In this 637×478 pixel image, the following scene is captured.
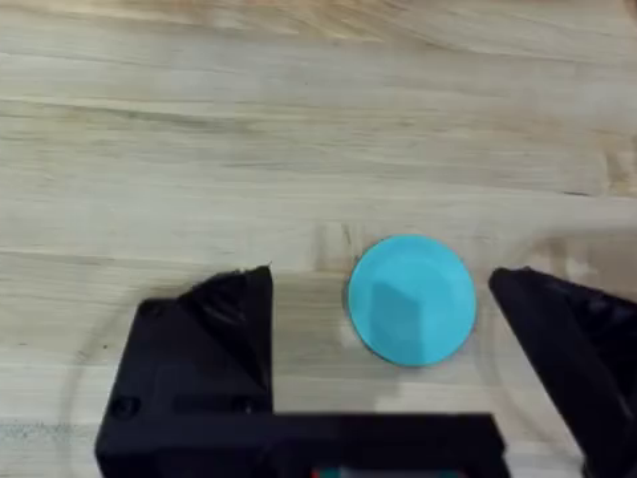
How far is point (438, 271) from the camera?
0.447 m

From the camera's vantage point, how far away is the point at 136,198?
1.378 feet

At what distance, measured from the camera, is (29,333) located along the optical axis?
38.7cm

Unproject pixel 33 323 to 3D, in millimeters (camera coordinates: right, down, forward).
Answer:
(-241, 71, 388)

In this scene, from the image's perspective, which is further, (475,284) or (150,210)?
(475,284)

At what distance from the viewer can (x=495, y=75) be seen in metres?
0.498

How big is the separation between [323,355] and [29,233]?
0.277 metres

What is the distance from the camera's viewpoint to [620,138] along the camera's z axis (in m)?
0.507

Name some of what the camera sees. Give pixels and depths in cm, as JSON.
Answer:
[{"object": "plate", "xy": [410, 302], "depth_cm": 44.0}]

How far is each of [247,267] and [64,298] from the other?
0.159 metres

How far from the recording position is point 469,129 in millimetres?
483

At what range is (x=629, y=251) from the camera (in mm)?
487

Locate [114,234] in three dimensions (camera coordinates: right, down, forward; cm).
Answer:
(-18.0, -0.4, 41.2)

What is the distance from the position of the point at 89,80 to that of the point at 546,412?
510 millimetres

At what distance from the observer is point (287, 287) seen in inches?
16.87

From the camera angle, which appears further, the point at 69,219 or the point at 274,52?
the point at 274,52

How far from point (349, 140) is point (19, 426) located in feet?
1.244
